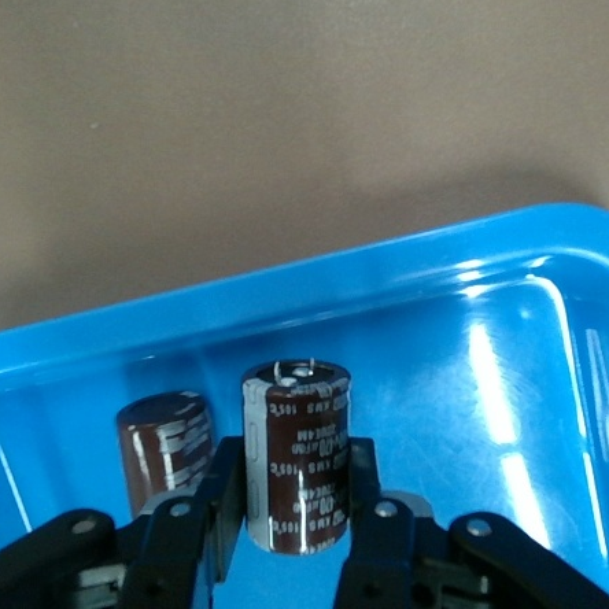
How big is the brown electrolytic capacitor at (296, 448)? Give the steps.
Actual size ≈ 5.1 cm
Edges: (296, 360), (296, 554)
Size in the image = 554 − 360 = 194 px
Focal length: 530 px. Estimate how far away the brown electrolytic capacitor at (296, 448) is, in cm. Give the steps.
Distance = focal length × actual size ÷ size in the image = 530 × 5.1 ÷ 194 = 13.9 cm
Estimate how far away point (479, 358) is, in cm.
17.6
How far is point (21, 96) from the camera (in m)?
0.179
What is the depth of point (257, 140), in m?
0.173
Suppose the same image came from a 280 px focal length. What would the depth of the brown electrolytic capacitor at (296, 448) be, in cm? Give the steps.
Distance = focal length × actual size ÷ size in the image = 280 × 5.1 ÷ 194 = 7.4 cm
